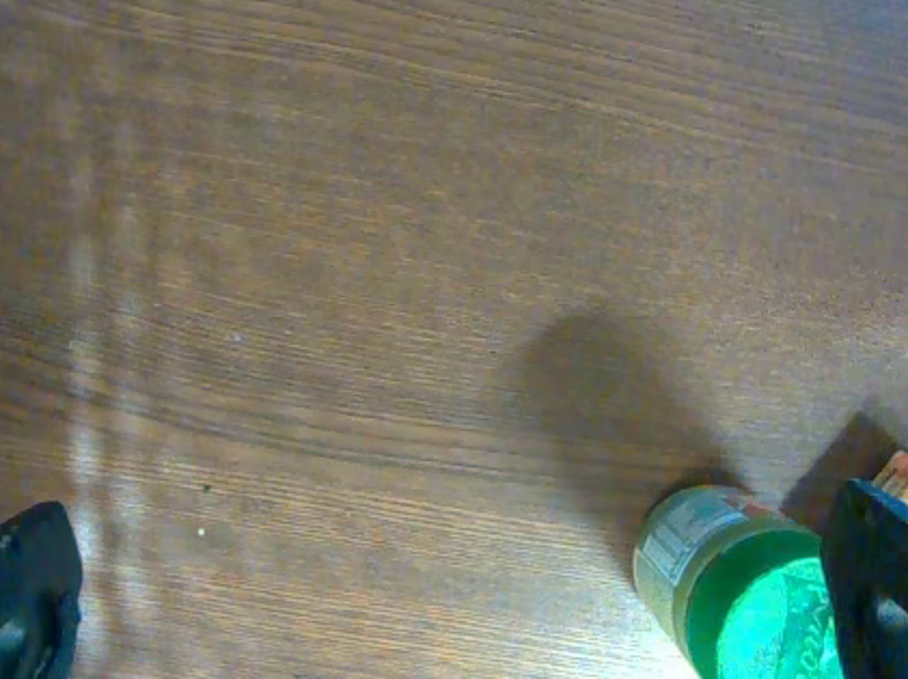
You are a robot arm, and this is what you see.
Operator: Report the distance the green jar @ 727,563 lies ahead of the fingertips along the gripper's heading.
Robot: Something like 10.1cm.
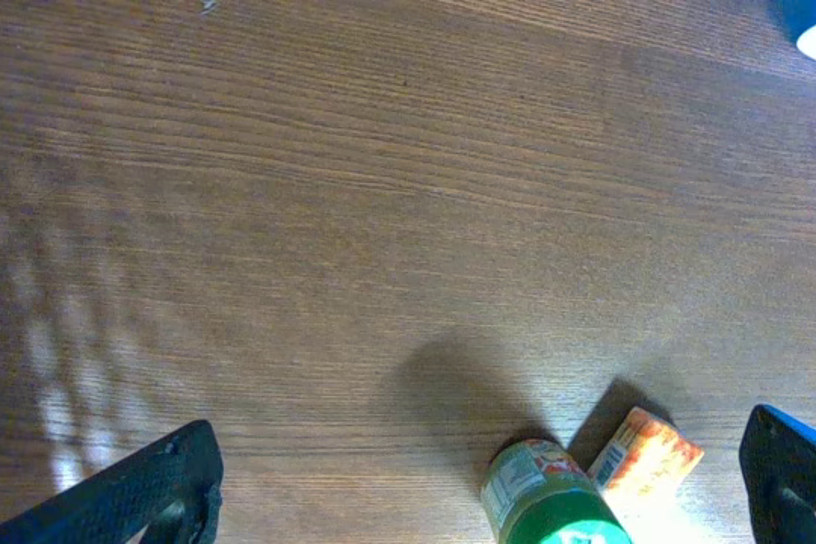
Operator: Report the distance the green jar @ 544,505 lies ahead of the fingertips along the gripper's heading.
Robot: Something like 10.9cm.
